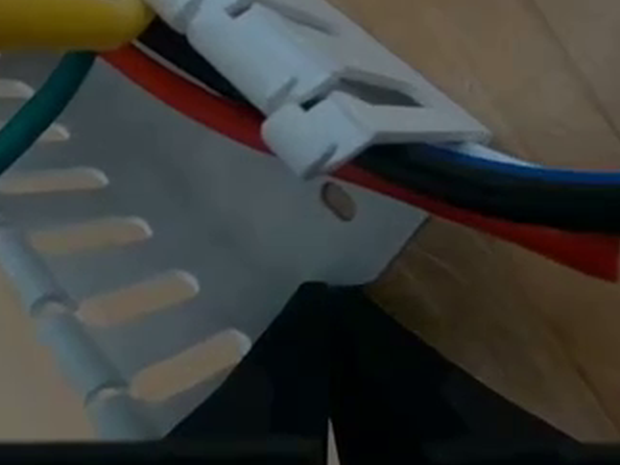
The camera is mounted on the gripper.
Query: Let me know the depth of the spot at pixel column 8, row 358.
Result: approx. 16.4 cm
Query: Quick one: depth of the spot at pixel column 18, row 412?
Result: approx. 16.5 cm
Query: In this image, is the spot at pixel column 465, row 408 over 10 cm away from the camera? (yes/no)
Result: no
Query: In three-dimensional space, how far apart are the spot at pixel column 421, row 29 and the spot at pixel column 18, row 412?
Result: approx. 14.4 cm
